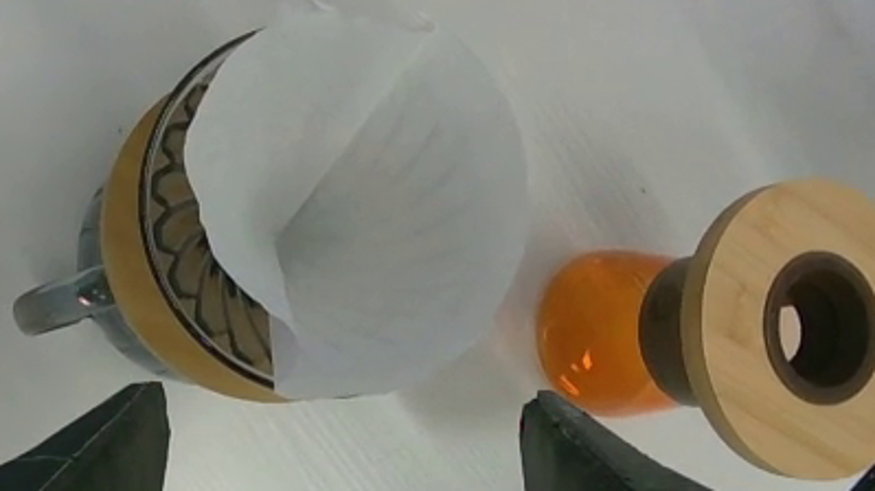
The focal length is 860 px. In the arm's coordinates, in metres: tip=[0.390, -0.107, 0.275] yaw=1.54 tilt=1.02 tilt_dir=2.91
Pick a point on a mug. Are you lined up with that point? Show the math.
Mug: at (150, 281)
Going straight down, the gripper lands at: (174, 406)
Gap right in the picture ≈ -0.025 m
Gap up in the picture ≈ 0.035 m
Picture right, in the arm's axes = (cos(yaw), sin(yaw)) = (cos(1.54), sin(1.54)) = (0.031, 1.000)
Picture up, in the arm's axes = (-sin(yaw), cos(yaw)) = (-1.000, 0.031)
Move = gap right × picture right + gap up × picture up = -0.025 × (0.031, 1.000) + 0.035 × (-1.000, 0.031) = (-0.036, -0.024) m
Target = tip + move = (0.390, -0.107) + (-0.036, -0.024) = (0.354, -0.131) m
Length of the move = √((-0.036)² + (-0.024)²) = 0.043 m
Lined up (within 0.02 m)? 0.043 ≥ 0.02, so no
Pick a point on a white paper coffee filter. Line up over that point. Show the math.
White paper coffee filter: at (358, 169)
Going straight down, the gripper lands at: (174, 406)
Gap right in the picture ≈ 0.045 m
Gap up in the picture ≈ 0.078 m
Picture right, in the arm's axes = (cos(yaw), sin(yaw)) = (cos(1.54), sin(1.54)) = (0.031, 1.000)
Picture up, in the arm's axes = (-sin(yaw), cos(yaw)) = (-1.000, 0.031)
Move = gap right × picture right + gap up × picture up = 0.045 × (0.031, 1.000) + 0.078 × (-1.000, 0.031) = (-0.077, 0.047) m
Target = tip + move = (0.390, -0.107) + (-0.077, 0.047) = (0.313, -0.060) m
Length of the move = √((-0.077)² + 0.047²) = 0.090 m
Lined up already (within 0.02 m)? 0.090 ≥ 0.02, so no
